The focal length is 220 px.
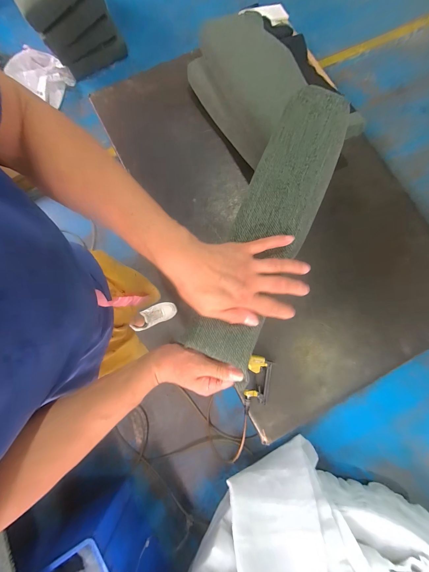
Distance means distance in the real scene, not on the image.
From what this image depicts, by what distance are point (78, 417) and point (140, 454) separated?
115.8cm

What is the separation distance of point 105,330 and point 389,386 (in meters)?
1.41

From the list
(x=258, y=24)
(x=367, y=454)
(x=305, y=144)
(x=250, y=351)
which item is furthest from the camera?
(x=367, y=454)

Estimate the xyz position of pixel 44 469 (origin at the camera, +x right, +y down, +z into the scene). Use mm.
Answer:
(-194, 209, 254)

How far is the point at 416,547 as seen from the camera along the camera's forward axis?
887mm

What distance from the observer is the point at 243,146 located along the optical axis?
1126 millimetres

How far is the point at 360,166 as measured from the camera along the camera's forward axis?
45.09 inches

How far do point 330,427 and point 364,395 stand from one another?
24.8 cm

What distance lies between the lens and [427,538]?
35.60 inches

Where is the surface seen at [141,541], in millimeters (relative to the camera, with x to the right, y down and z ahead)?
(-305, 1068, 935)

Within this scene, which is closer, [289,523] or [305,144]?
[305,144]

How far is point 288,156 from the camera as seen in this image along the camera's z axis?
0.33m

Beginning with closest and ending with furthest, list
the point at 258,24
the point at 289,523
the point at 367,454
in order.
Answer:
1. the point at 289,523
2. the point at 258,24
3. the point at 367,454

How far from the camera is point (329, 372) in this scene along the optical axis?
95.8cm

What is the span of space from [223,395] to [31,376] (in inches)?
49.57

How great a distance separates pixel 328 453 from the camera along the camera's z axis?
1.14 meters

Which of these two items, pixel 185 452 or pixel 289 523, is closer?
pixel 289 523

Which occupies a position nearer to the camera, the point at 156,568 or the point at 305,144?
the point at 305,144

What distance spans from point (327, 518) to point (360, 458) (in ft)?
1.18

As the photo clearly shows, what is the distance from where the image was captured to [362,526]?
0.93 m

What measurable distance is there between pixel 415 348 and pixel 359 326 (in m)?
0.21

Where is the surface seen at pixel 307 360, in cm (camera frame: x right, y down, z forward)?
(40.9, 32.9, 98.7)

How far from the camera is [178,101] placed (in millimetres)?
1231
